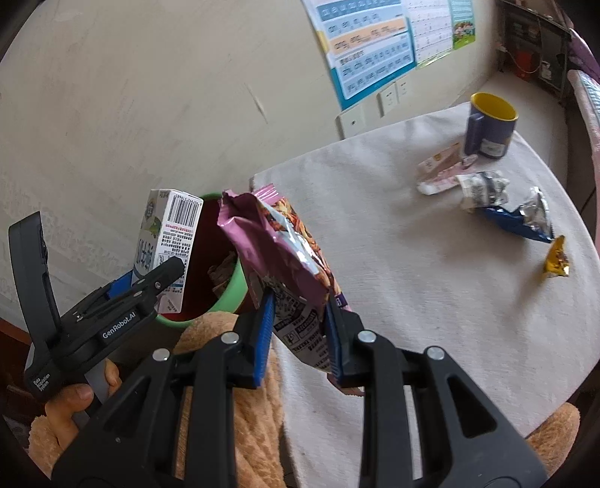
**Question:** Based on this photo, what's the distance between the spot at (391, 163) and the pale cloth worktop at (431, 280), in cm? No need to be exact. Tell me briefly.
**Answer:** Best guess: 19cm.

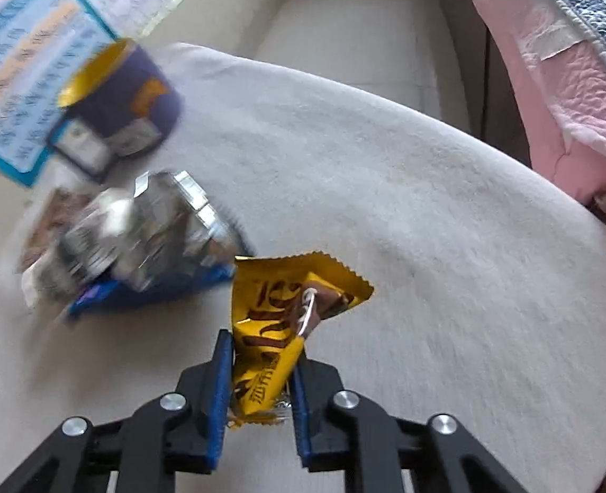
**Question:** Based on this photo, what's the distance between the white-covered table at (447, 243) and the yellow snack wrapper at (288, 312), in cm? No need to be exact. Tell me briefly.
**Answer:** Best guess: 9cm.

